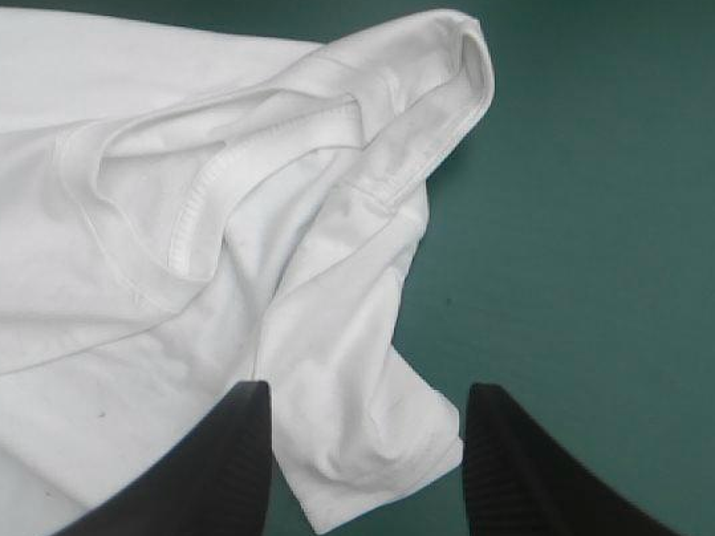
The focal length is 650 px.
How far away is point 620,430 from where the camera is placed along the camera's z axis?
0.330m

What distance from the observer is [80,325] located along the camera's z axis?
34.3 centimetres

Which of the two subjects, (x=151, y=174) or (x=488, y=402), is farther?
(x=151, y=174)

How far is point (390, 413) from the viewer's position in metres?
0.329

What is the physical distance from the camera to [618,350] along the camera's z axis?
1.104 ft

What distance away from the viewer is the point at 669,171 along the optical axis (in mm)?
351

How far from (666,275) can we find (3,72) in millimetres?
375

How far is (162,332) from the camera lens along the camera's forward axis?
1.118 feet

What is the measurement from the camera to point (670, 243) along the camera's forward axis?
1.131 feet

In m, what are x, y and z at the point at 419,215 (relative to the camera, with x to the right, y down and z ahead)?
(0.033, -0.027, 0.341)

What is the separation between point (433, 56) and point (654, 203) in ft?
0.463

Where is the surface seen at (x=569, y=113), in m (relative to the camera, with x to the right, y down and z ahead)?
(0.116, -0.084, 0.357)

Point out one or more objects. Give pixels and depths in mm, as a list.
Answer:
- collar (210, 202): 352 mm

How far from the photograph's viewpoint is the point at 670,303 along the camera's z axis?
1.115ft

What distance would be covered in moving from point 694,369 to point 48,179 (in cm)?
35.2

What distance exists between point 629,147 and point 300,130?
178 mm
